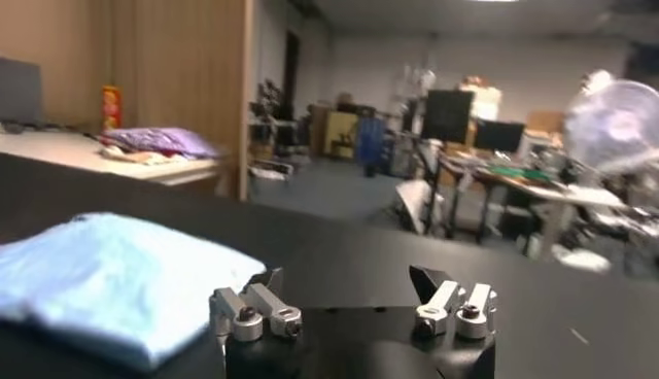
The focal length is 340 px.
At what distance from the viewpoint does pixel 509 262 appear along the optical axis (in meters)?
0.568

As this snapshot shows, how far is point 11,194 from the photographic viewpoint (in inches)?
22.64

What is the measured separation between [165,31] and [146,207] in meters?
1.206

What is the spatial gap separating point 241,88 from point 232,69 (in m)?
0.086

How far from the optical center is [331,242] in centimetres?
55.9

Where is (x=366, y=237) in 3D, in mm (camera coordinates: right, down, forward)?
(60, 75, 601)

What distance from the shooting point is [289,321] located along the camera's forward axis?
147 millimetres

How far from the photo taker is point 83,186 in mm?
673

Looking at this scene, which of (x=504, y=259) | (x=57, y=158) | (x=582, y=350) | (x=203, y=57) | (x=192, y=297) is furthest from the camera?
(x=203, y=57)

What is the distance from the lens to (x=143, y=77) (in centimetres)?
156.1

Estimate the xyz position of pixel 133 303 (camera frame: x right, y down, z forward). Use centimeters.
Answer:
(-16.3, 8.9, 27.7)

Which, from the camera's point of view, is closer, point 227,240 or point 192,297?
point 192,297

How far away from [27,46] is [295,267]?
1488 mm

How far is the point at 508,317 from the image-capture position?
393 mm

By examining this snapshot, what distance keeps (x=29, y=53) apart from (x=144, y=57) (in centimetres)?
40.5

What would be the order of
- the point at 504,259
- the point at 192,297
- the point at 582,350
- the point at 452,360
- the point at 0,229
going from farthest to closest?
the point at 504,259 > the point at 0,229 > the point at 582,350 > the point at 192,297 > the point at 452,360

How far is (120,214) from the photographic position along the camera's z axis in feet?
1.819

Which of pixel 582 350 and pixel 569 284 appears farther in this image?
pixel 569 284

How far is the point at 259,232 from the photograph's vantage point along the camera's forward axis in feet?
1.840

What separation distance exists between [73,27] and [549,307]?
1.785 meters

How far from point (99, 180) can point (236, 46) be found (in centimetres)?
93.6

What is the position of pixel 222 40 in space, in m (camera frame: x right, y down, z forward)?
(-0.465, -0.656, 1.437)

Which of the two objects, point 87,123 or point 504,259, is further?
point 87,123
